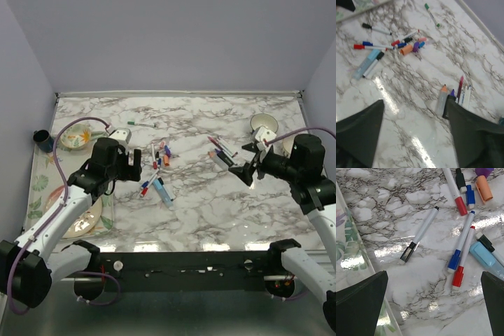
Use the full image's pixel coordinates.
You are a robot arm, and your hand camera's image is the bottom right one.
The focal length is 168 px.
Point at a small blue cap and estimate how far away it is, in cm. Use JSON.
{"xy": [470, 195], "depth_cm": 27.9}
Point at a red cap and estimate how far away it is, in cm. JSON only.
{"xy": [457, 277], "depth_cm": 27.4}
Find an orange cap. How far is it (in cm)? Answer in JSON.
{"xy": [484, 188], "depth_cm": 27.3}
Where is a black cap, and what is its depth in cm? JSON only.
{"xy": [406, 254], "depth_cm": 26.4}
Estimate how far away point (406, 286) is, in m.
0.28
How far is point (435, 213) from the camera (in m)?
0.28
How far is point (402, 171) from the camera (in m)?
0.28
